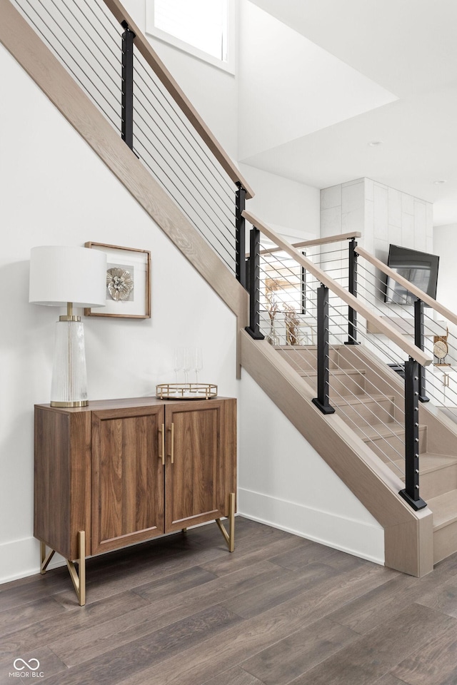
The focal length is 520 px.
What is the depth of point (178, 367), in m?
2.99
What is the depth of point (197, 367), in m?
2.99
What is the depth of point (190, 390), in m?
2.89
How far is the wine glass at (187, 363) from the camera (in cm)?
298.8
